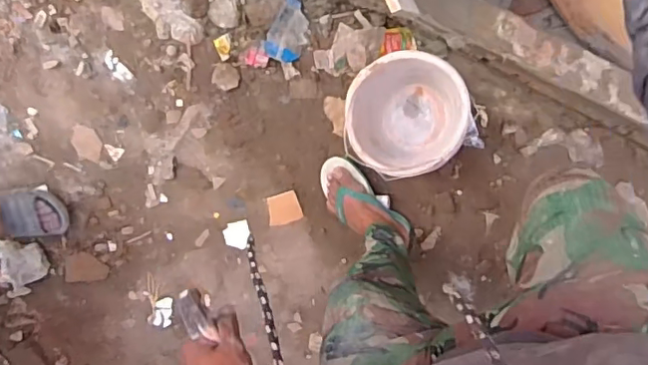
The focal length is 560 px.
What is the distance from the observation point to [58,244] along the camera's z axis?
142.5 centimetres

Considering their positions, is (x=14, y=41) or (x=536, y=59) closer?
(x=536, y=59)

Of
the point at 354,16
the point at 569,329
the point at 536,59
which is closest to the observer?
the point at 569,329

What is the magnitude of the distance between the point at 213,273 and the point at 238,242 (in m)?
0.11

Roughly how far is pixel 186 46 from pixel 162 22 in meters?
0.08

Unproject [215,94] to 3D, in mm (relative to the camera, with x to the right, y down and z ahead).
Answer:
(-264, -215, 1355)

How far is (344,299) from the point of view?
0.84 m

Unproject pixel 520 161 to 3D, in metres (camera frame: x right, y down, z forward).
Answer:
(0.485, -0.053, 1.368)

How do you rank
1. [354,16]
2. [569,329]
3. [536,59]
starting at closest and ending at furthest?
[569,329] → [536,59] → [354,16]

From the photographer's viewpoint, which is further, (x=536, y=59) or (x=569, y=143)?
(x=569, y=143)

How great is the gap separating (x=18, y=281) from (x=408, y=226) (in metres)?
1.00

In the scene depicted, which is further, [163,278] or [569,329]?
[163,278]

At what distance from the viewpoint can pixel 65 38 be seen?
4.410 ft

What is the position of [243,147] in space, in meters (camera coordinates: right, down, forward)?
(-0.198, -0.087, 1.371)

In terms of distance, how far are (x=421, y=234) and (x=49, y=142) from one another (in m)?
0.96

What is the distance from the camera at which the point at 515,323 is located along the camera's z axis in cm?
63.4

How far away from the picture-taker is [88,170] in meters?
1.40

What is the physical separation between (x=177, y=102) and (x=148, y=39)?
0.16m

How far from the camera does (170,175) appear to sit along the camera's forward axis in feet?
4.55

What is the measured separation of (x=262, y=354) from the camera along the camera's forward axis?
1.38 meters

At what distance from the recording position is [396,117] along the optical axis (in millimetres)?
1339

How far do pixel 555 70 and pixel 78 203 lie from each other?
114.7 centimetres

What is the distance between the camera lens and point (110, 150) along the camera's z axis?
1391 mm
